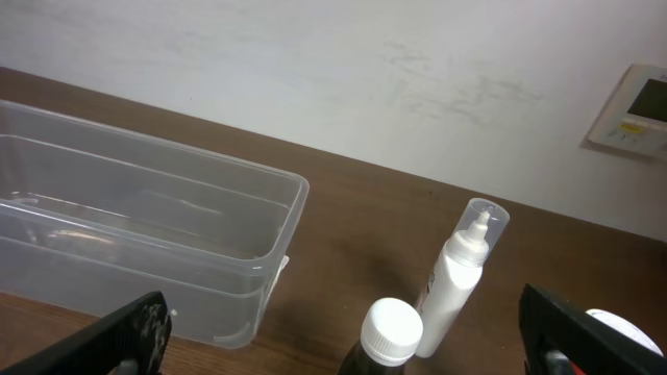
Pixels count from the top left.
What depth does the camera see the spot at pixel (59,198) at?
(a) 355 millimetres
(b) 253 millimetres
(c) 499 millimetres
(a)
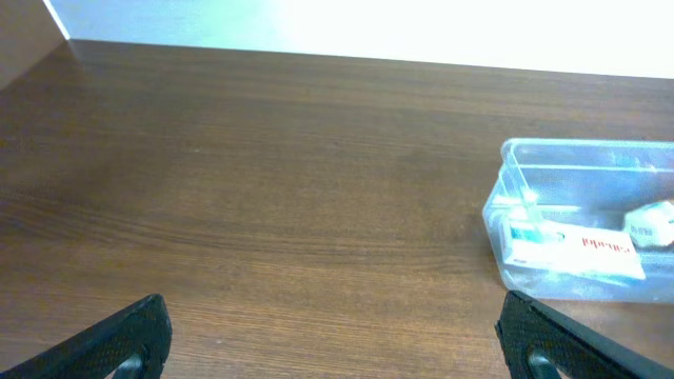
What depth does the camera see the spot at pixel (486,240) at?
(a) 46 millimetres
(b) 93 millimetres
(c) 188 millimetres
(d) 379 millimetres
(d)
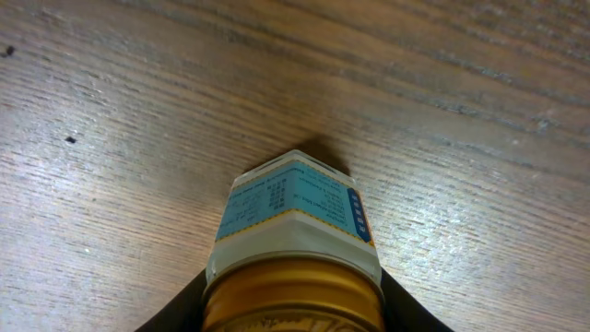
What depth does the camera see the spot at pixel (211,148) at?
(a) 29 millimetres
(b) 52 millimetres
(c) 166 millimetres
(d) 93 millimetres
(d)
